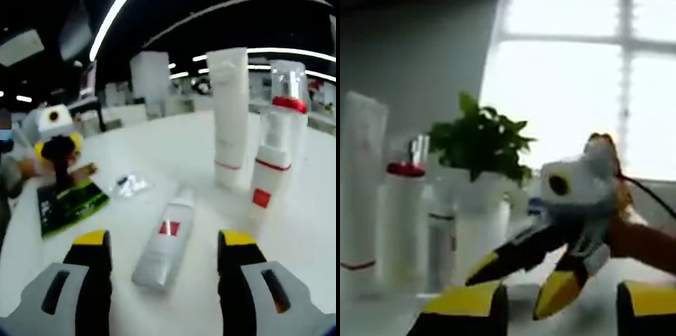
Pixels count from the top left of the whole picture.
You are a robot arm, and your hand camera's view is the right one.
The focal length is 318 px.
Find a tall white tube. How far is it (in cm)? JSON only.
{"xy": [361, 193], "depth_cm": 24.1}
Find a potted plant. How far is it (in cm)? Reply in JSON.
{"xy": [483, 158], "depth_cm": 97.9}
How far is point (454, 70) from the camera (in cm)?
258.3
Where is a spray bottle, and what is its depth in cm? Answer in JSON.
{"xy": [405, 221], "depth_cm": 30.8}
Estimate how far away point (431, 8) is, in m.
2.73
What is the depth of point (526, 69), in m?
2.60
